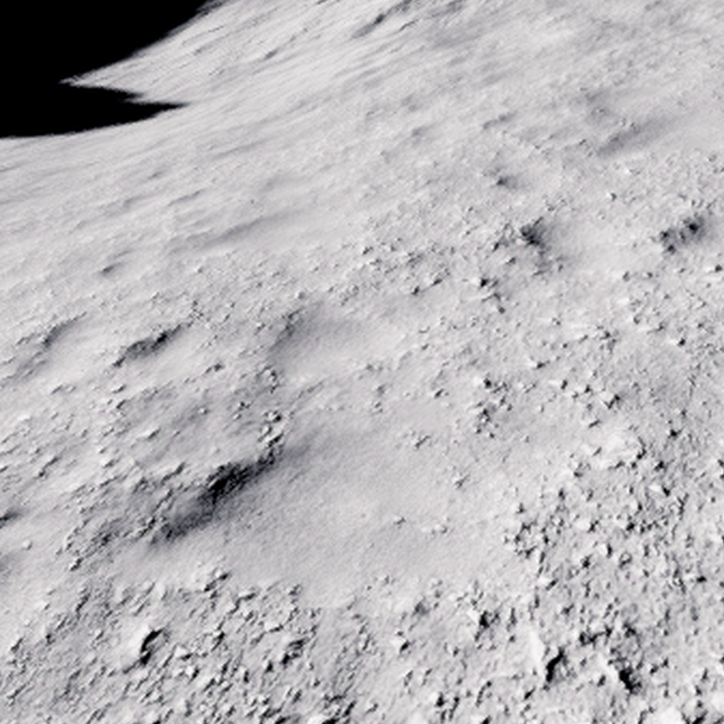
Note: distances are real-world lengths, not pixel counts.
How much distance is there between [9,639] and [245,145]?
944 centimetres

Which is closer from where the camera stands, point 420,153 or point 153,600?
point 153,600

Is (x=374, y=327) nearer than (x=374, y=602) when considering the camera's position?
No

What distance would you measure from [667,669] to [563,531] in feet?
2.26

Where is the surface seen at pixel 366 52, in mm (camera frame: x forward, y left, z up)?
(15978, -47, 7329)

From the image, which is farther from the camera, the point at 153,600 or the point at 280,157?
the point at 280,157

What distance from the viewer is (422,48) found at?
14628 mm

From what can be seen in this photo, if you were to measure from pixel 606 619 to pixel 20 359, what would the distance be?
4.56m

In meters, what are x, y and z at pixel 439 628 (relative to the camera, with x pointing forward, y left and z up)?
(2.91, -0.29, -1.06)

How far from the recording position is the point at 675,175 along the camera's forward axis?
639 centimetres

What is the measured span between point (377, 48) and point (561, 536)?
15.2 metres

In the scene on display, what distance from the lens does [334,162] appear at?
9049 millimetres

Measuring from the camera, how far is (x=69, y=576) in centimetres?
326

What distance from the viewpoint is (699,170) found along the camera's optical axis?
251 inches

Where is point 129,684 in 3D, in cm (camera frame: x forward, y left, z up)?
(276, 95, -130)

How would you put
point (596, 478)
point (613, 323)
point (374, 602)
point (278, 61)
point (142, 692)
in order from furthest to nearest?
point (278, 61)
point (613, 323)
point (596, 478)
point (374, 602)
point (142, 692)

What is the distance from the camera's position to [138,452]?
13.3 feet

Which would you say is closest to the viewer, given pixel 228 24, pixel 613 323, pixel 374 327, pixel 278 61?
pixel 613 323

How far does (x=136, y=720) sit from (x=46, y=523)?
54.0 inches

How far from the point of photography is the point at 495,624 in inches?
114

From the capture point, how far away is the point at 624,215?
5880mm

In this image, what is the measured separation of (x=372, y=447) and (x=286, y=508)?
629mm

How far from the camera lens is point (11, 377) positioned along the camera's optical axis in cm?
507
